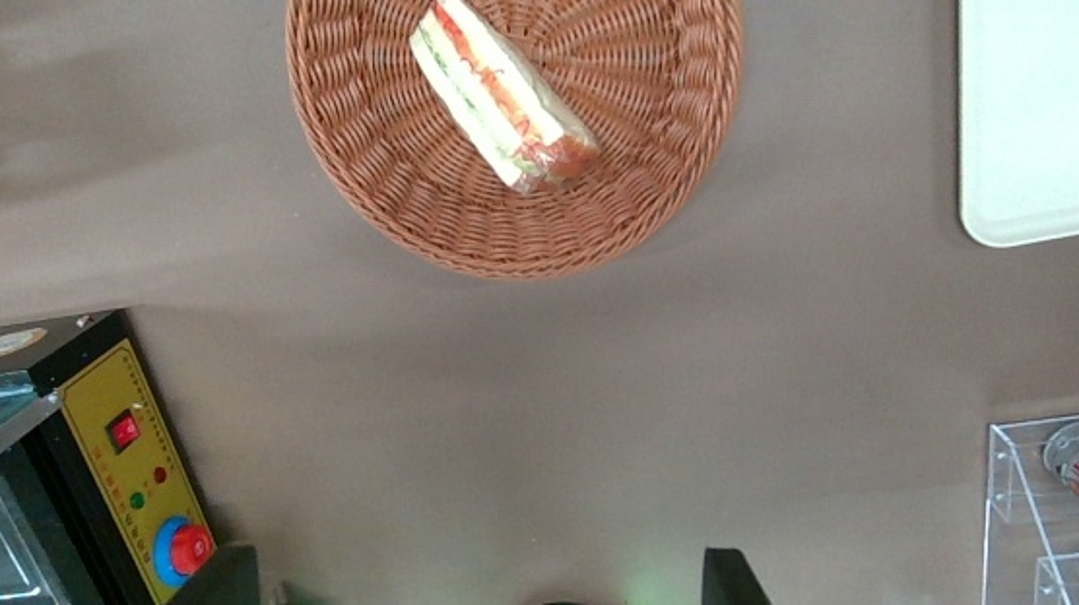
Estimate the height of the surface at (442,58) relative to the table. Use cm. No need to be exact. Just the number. 6
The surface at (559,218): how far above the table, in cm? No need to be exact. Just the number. 2
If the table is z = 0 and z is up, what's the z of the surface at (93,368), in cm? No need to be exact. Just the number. 6
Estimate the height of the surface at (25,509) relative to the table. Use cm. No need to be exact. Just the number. 13
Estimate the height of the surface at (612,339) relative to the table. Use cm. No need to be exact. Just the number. 0
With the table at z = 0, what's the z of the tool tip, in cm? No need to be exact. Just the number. 43
